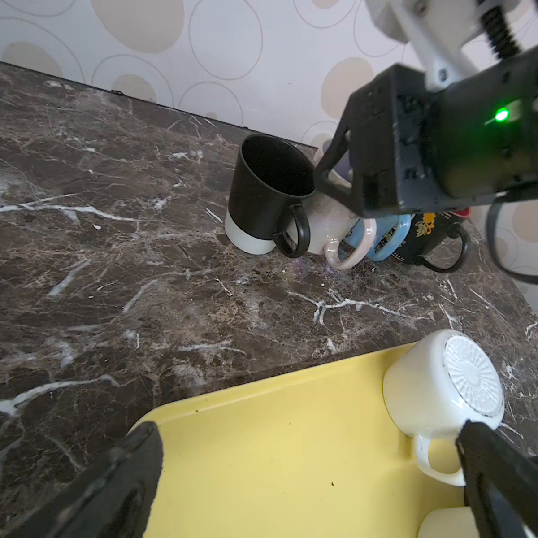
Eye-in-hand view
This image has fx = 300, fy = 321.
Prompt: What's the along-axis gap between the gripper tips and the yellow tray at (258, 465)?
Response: 3.6 in

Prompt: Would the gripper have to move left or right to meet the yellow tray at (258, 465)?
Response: Left

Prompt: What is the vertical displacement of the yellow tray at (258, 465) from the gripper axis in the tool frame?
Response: Down 6.0 in

